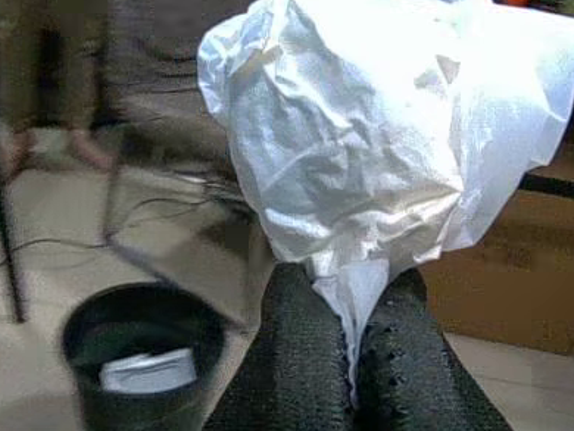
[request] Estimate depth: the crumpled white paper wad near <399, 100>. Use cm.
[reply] 8.4
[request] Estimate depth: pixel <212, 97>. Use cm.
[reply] 9.6
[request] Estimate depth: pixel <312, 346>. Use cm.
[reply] 6.7
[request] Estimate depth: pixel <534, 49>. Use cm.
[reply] 9.9
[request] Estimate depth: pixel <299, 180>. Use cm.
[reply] 8.7
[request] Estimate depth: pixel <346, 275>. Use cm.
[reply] 8.1
